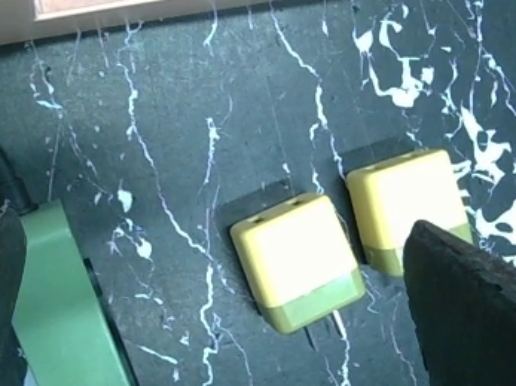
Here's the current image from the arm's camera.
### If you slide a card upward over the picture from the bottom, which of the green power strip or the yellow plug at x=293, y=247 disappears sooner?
the green power strip

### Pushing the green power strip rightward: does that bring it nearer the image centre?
yes

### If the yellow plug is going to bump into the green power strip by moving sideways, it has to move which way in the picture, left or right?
left

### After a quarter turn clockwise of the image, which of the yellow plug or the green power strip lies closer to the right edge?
the yellow plug

